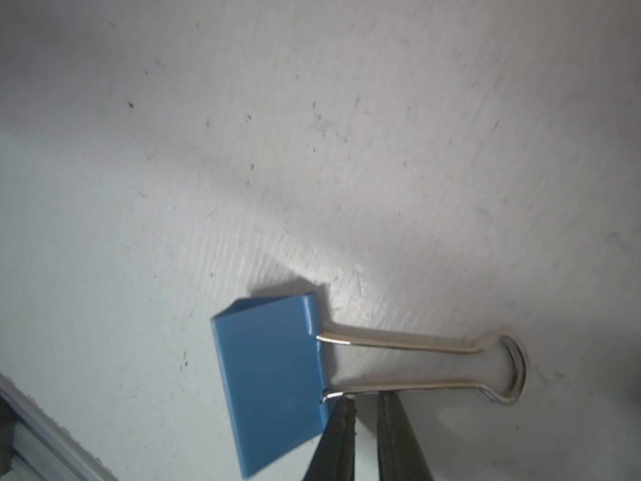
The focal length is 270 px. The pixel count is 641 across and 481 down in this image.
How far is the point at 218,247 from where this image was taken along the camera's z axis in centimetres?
10.6

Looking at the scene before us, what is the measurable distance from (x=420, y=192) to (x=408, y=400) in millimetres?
64

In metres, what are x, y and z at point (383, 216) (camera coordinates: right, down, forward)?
(0.020, -0.007, 0.083)

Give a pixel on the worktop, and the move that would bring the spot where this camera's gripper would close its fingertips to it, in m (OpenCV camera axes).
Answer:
(402, 145), offset (0.013, -0.080, -0.013)

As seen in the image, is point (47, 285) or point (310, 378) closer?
point (310, 378)

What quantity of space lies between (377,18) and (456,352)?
0.095 meters

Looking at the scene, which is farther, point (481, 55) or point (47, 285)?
point (47, 285)

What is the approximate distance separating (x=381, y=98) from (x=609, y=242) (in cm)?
7.1

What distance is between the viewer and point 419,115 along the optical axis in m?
0.077

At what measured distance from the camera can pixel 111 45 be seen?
111 millimetres

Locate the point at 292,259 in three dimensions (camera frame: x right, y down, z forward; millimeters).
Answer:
(-9, 6, 96)

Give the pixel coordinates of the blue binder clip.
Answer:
[273, 382]

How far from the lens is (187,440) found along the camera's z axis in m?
0.125

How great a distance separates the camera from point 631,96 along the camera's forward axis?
61 mm

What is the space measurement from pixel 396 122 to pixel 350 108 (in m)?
0.015

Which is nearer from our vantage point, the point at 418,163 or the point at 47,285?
the point at 418,163

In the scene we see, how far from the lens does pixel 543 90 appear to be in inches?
2.62

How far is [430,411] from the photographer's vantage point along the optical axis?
0.085 meters

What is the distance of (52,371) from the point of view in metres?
0.152
